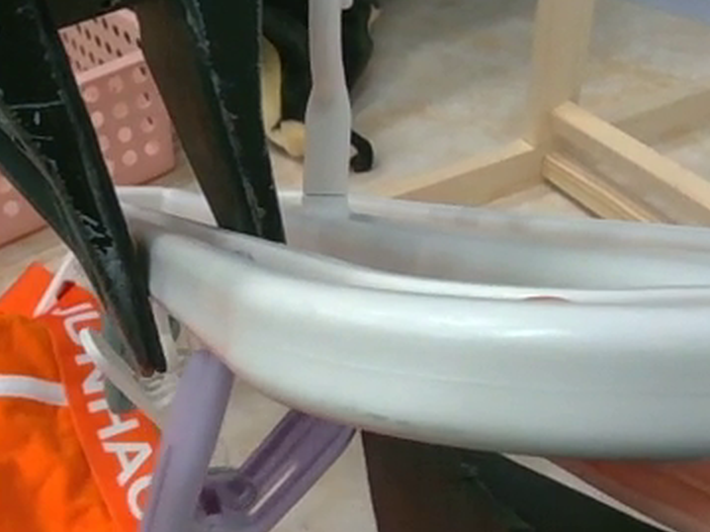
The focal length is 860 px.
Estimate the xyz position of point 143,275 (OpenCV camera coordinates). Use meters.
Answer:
(-0.036, 0.002, 0.142)

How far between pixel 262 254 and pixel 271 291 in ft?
0.128

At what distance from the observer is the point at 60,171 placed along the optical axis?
12.9cm

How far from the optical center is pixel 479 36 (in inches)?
24.61

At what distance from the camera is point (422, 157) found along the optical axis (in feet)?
1.659

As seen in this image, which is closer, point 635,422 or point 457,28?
point 635,422

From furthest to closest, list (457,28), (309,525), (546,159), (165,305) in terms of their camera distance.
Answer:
(457,28) > (546,159) > (309,525) > (165,305)

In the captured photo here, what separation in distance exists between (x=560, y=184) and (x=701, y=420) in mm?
397

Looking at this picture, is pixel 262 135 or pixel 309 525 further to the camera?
pixel 309 525

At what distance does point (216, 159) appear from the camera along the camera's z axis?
0.479 ft

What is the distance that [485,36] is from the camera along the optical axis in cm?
62.4

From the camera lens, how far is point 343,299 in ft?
0.276

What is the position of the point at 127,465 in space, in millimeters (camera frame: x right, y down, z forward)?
(-87, 77, 318)

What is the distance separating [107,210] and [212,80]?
0.027 metres

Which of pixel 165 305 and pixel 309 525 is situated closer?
pixel 165 305

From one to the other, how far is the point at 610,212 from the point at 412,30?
258 mm

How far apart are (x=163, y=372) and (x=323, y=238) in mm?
59

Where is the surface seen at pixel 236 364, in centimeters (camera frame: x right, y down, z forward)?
(-1.3, 1.1, 9.4)

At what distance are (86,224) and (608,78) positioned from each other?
0.489 m

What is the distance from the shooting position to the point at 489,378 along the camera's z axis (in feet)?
0.255

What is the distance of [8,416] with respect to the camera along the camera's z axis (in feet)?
1.023

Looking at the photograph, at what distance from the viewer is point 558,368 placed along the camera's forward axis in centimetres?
7.7

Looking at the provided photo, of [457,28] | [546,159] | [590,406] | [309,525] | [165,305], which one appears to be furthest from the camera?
[457,28]
